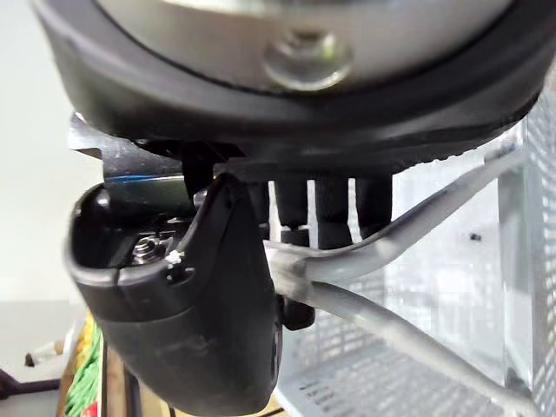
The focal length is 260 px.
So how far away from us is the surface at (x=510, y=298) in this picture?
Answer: Around 17.1 centimeters.
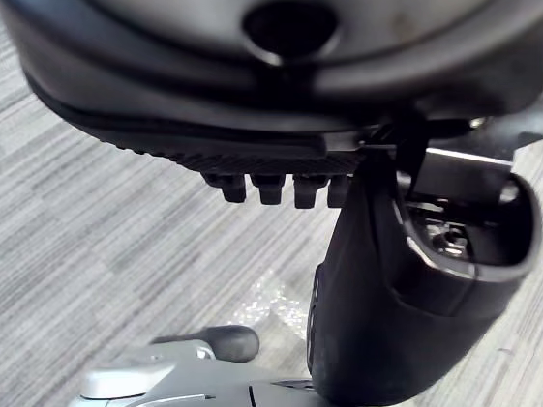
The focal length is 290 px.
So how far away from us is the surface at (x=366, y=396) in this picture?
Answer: Around 7.4 centimeters.
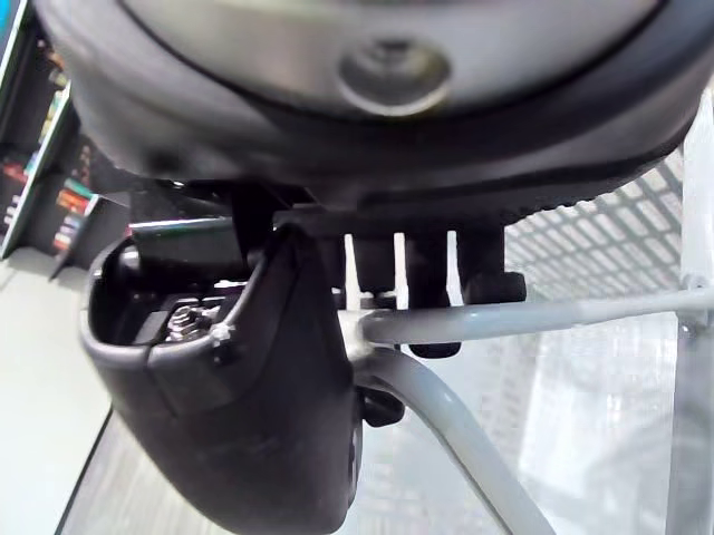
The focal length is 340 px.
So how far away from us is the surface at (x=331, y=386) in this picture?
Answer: Around 7.5 centimeters.
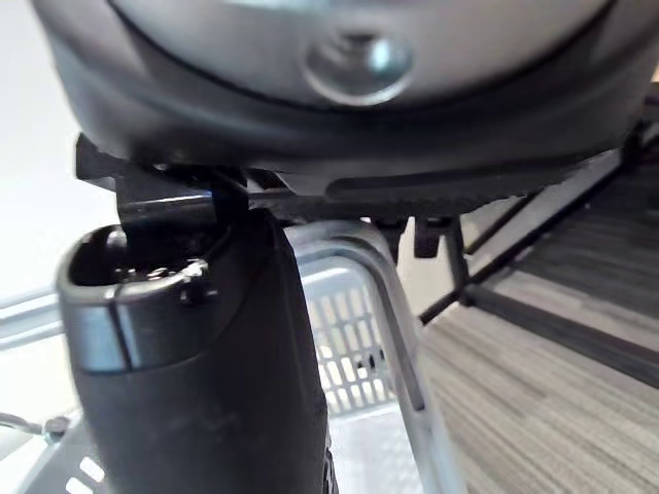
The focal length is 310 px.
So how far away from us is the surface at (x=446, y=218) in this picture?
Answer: Around 11.1 centimeters.
